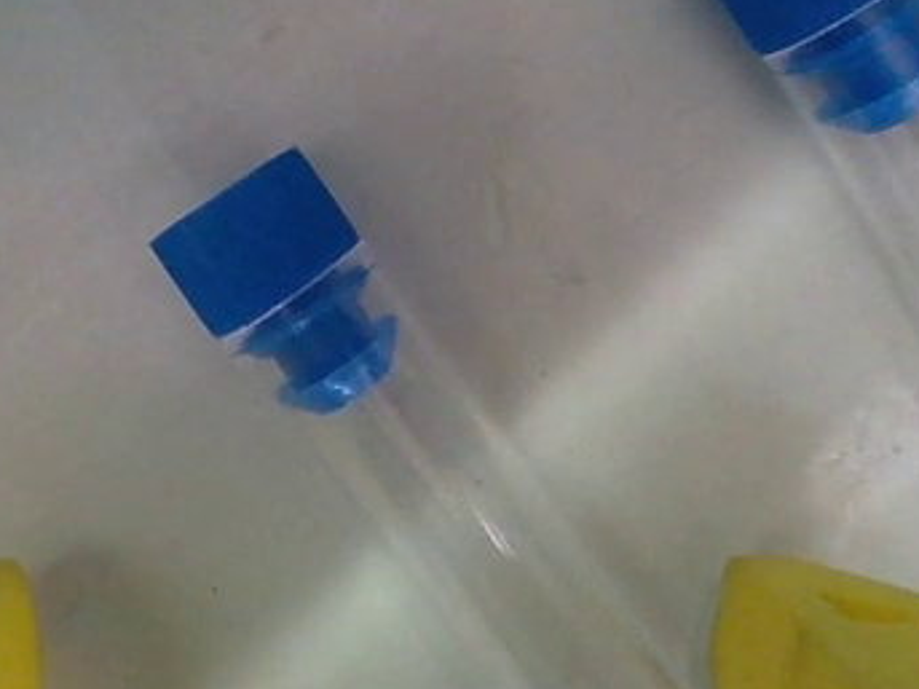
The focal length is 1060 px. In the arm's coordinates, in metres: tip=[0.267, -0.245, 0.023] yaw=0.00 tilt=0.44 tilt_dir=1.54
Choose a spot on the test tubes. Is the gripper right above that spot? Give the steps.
Test tubes: pixel (464, 505)
Where the gripper would land: (374, 595)
Gap right in the picture ≈ 0.008 m
Gap up in the picture ≈ 0.009 m
Picture right, in the arm's axes = (cos(yaw), sin(yaw)) = (cos(0.00), sin(0.00)) = (1.000, 0.000)
Picture up, in the arm's axes = (-sin(yaw), cos(yaw)) = (0.000, 1.000)
Move = gap right × picture right + gap up × picture up = 0.008 × (1.000, 0.000) + 0.009 × (0.000, 1.000) = (0.008, 0.009) m
New position = tip + move = (0.267, -0.245) + (0.008, 0.009) = (0.275, -0.236) m
Distance to move = √(0.008² + 0.009²) = 0.012 m
Lined up (within 0.02 m)? 0.012 < 0.02, so yes
